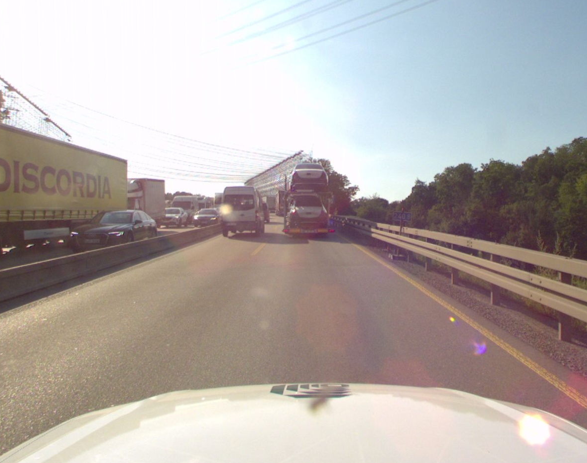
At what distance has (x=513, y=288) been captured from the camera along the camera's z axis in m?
6.16

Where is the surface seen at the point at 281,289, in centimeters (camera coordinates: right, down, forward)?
(-20, 103, 876)

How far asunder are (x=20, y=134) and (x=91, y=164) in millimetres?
5386

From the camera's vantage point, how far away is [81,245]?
52.5ft

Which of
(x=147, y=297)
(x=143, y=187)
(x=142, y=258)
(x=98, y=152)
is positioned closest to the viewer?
(x=147, y=297)

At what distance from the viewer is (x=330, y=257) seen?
1424 centimetres

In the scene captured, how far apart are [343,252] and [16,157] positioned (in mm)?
10700

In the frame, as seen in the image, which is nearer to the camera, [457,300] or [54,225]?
[457,300]

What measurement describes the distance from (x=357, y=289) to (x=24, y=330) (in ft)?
17.0

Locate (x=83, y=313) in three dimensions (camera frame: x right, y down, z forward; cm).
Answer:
(-301, 115, 707)

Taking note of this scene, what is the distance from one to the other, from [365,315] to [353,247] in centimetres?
1109

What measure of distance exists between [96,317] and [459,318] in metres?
4.96

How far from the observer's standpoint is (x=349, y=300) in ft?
25.2

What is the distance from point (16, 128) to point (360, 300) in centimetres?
1276

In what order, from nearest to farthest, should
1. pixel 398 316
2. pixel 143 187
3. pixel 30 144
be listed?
pixel 398 316 → pixel 30 144 → pixel 143 187

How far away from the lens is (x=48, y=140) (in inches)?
666

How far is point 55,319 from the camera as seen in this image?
6.74 metres

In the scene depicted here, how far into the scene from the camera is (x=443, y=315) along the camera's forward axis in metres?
6.59

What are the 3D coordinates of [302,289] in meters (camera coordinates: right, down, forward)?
(0.17, 1.02, 8.73)

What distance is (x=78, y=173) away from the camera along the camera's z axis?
19381 millimetres

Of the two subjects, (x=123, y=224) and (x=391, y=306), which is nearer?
(x=391, y=306)

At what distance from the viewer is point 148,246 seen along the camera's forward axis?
15.9m

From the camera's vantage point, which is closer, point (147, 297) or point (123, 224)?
point (147, 297)
